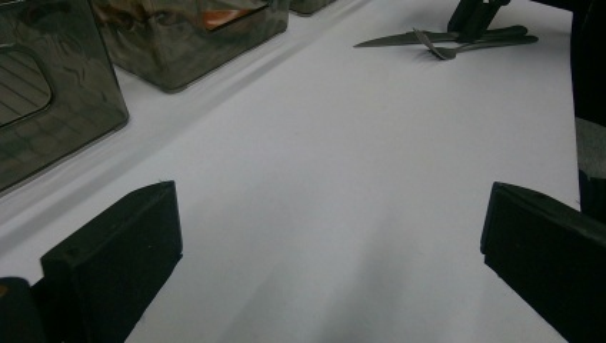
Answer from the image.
Which is nearer to us in this shot, the spot at pixel (217, 265) or the spot at pixel (530, 59)? Tell me briefly. Should be the spot at pixel (217, 265).
farther from camera: the spot at pixel (73, 72) or the spot at pixel (486, 145)? Tell me briefly. Looks like the spot at pixel (486, 145).
Can you tell if the spot at pixel (295, 206) is more than 0.07 metres away from the camera? Yes
